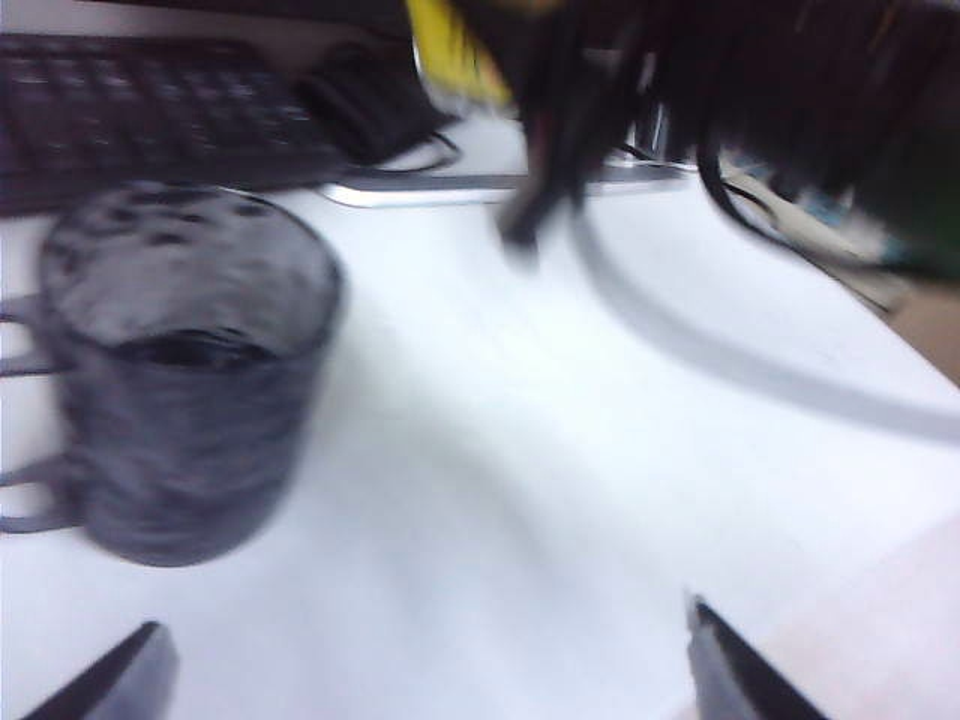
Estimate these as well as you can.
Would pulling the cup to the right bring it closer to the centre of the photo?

yes

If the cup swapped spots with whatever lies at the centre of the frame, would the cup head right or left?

right

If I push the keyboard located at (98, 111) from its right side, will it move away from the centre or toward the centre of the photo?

away from the centre

